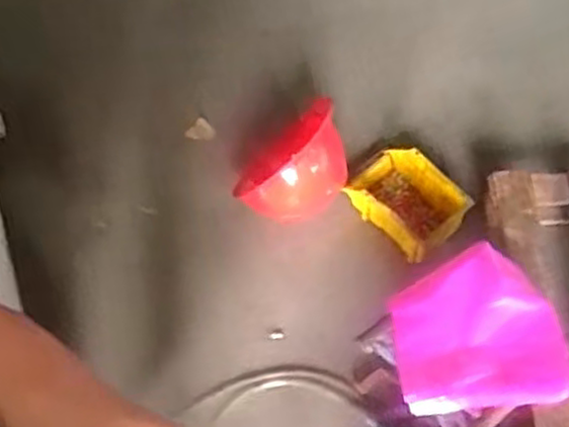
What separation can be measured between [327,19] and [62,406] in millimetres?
1700

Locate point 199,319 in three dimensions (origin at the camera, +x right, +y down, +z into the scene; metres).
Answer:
(-0.166, 0.213, 1.589)

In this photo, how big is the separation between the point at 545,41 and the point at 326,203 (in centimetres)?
79.2

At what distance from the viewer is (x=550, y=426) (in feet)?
4.04

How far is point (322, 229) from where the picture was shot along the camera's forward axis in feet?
5.35

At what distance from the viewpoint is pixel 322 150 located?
1554 millimetres

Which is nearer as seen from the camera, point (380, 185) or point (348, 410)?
point (348, 410)

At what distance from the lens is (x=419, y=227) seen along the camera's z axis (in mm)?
1611

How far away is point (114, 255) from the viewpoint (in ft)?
5.49

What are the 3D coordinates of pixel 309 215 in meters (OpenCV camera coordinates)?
(0.052, 0.002, 1.574)

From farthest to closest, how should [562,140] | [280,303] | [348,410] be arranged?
1. [562,140]
2. [280,303]
3. [348,410]

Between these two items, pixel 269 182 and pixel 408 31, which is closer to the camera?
pixel 269 182

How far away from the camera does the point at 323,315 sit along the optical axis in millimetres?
1544

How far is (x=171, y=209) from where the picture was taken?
1.71 meters

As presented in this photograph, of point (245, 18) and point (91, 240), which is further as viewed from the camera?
point (245, 18)

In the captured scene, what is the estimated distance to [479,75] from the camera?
1.88 meters

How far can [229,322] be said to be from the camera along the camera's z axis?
5.151 ft

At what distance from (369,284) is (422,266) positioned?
0.12 meters

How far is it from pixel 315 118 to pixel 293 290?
35.8 centimetres

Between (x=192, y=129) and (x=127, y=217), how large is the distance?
24.2cm

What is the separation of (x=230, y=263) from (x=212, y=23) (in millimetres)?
732

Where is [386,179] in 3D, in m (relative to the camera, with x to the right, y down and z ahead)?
(0.225, -0.076, 1.677)

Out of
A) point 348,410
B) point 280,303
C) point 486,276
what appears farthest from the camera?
point 280,303
